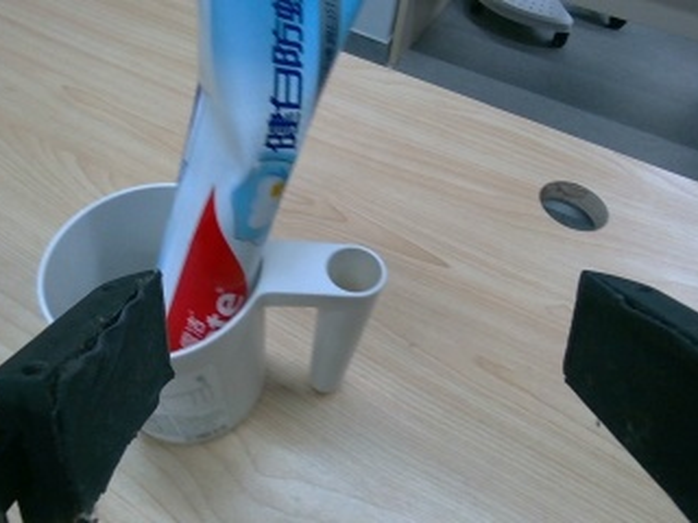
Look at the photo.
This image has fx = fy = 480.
Query: depth from camera for the white cup located at 99,256
Reply in plain English.
Result: It's about 180 mm away.
Query: Does the camera see the spot at 118,391 from a shorter distance than the toothpaste tube located at 241,164? Write 1 for yes and 0 for no.
Result: 1
Query: So how far away from us is the spot at 489,286 in this picture? Reply in plain English.
Result: It's roughly 294 mm from the lens.
Query: How long would a straight line from the toothpaste tube located at 241,164 to the spot at 166,445 be? Reply in plain English.
Result: roughly 154 mm
Query: How far away from the viewer does the spot at 166,445 sit? Reply in plain English.
Result: Estimated at 214 mm.
Query: Not the pixel distance, the real one: how far is the white cup located at 99,256 from the spot at 500,245? Reply in plain English.
Result: Just about 239 mm.
Query: Determine the additional camera distance of the spot at 500,245 over the spot at 3,273. Reply in plain English.
Result: Close to 60 mm.
